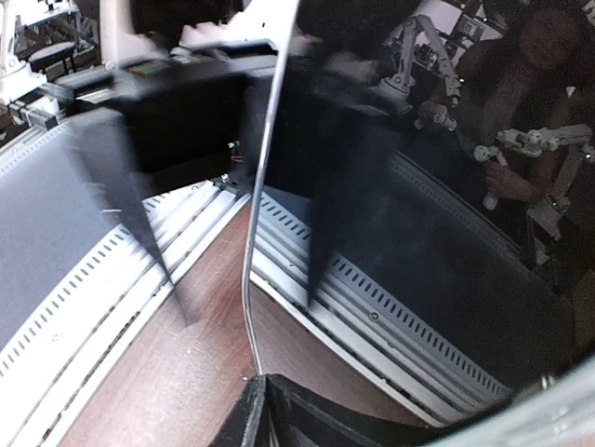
Query: Which of point (193, 199) and point (113, 94) is at the greater distance from the camera?
Result: point (193, 199)
Query: What's the depth of point (253, 397) in this frame (centimeters)? Digits only.
Result: 7.4
Query: From the camera, how far is point (164, 22) (centimeters)? Digits only.
Result: 12.4
Query: Need depth of point (155, 297) from the camera. Answer in centimeters. Digits only.
Result: 31.7
Query: how far away is point (231, 371) from the camera in this shot
Answer in centimeters. Digits only.
Result: 27.6
Query: How far does point (182, 411) lie from the point of view of this shot (centimeters)? Digits only.
Result: 24.0
